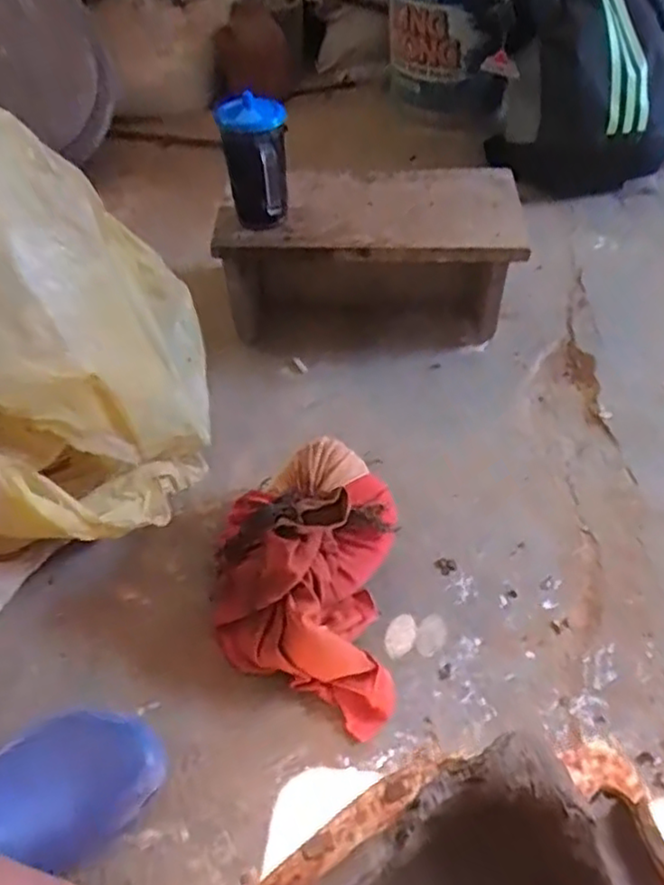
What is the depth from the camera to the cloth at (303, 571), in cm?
63.4
